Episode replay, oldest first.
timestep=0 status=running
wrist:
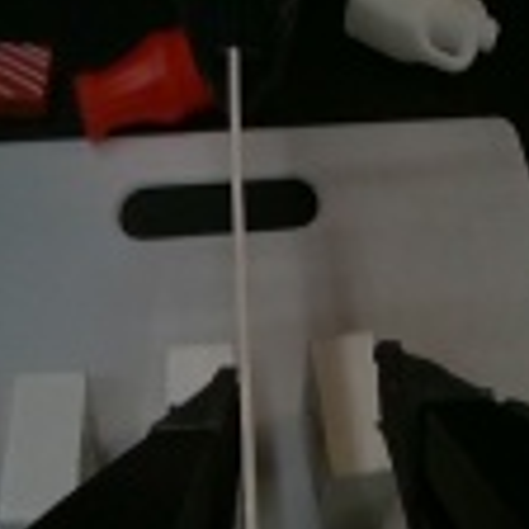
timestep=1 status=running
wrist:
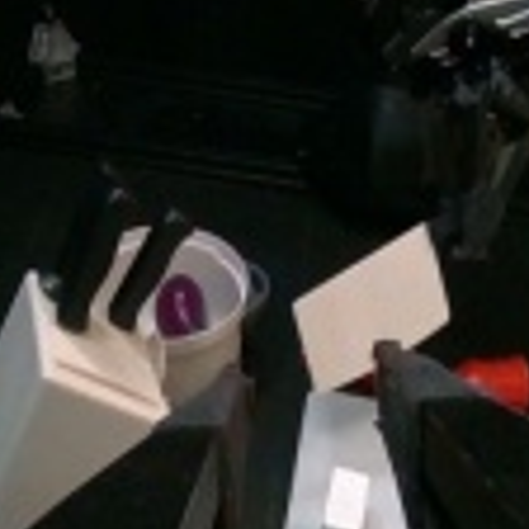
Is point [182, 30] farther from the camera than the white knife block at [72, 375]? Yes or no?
Yes
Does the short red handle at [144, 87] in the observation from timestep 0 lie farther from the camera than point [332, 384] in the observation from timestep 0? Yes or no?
Yes
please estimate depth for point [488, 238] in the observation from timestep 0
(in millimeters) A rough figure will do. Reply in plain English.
I'd estimate 325 millimetres.
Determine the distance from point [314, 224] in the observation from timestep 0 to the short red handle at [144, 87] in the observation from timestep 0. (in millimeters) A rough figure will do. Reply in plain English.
It's about 89 millimetres.
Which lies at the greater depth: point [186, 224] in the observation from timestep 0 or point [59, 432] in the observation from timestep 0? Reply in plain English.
That would be point [186, 224] in the observation from timestep 0.
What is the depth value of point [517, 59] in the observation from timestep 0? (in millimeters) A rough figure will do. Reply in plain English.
Maybe 384 millimetres.
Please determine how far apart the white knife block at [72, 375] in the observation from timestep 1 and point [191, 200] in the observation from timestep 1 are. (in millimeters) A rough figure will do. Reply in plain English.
427 millimetres
